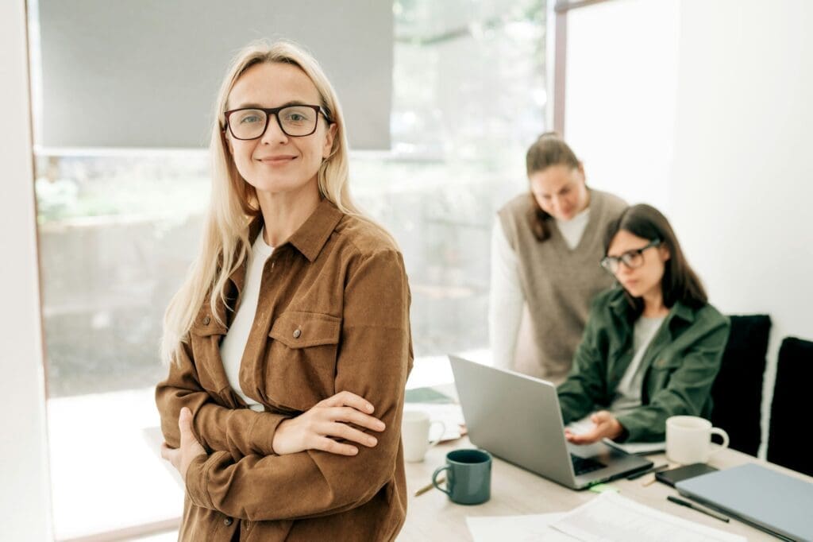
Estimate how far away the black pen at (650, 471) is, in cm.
168.6
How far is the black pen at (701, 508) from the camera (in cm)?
148.8
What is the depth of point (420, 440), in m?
1.756
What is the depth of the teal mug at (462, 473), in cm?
153.0
